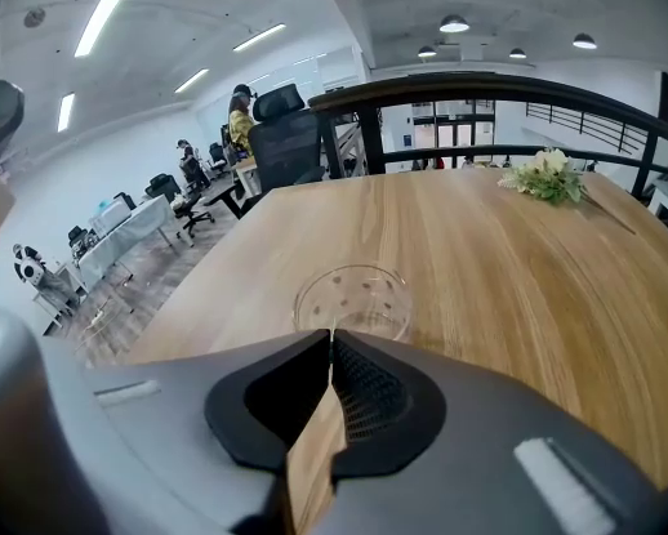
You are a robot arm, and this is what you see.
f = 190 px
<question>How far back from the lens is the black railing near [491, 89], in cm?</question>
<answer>approximately 32.2 centimeters</answer>
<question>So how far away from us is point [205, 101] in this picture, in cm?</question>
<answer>approximately 377.9 centimeters</answer>
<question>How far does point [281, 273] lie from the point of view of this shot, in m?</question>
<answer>approximately 0.321 meters</answer>
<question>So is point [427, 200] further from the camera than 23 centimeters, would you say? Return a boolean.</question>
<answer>true</answer>
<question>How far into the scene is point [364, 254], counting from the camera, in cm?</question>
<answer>approximately 30.4 centimeters</answer>
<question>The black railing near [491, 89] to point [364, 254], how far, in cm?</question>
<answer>approximately 62.9 centimeters</answer>
